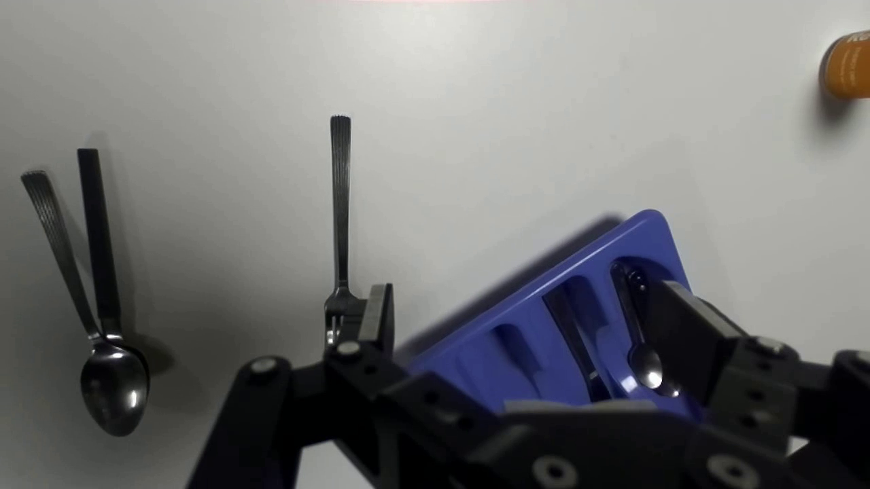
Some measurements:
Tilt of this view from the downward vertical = 21 deg
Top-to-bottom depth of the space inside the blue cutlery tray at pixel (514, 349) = 4 cm
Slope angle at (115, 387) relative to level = 21 deg
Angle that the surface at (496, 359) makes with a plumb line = 88 deg
